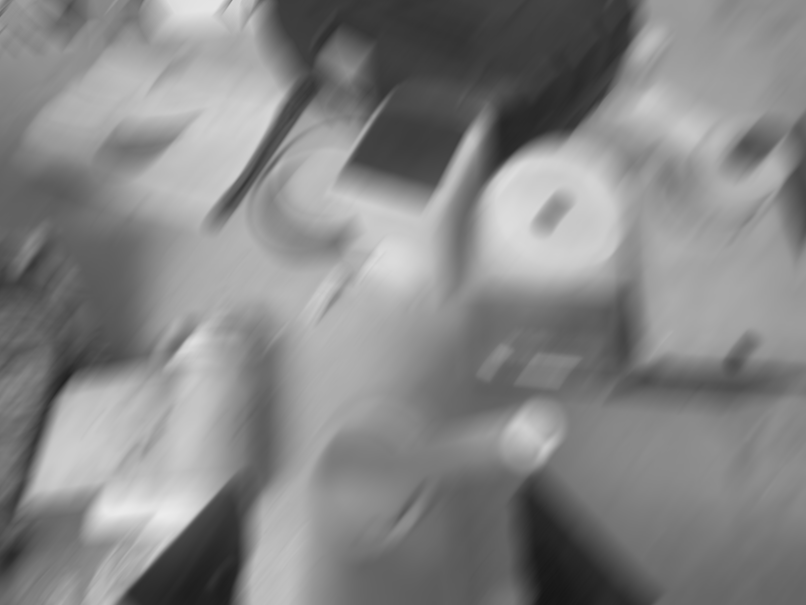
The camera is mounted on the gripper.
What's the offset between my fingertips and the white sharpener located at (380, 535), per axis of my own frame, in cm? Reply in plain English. The move is 0.1 cm to the left, 1.7 cm down and 0.3 cm forward.
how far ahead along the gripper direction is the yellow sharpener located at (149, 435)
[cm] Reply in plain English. Estimated 5.2 cm.
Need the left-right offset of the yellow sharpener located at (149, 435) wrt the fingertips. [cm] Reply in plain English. 9.6 cm to the left, more or less.
